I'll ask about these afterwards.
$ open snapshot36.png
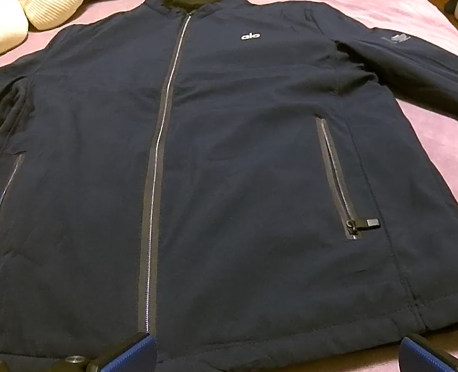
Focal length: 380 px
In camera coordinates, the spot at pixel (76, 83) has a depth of 499mm.
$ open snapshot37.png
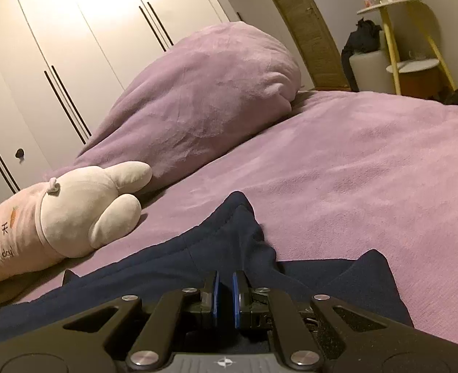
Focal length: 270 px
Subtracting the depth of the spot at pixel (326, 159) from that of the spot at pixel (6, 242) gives 92mm.
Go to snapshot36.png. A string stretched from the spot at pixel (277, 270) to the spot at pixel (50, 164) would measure 267mm.
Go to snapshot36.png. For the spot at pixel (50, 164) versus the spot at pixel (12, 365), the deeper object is the spot at pixel (50, 164).
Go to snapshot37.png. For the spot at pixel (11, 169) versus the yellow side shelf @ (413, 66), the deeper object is the spot at pixel (11, 169).
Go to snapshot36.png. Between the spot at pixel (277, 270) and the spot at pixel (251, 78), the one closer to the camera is the spot at pixel (277, 270).
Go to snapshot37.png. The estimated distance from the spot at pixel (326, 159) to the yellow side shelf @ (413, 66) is 1628mm.
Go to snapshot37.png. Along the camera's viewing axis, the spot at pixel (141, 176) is 425mm out.
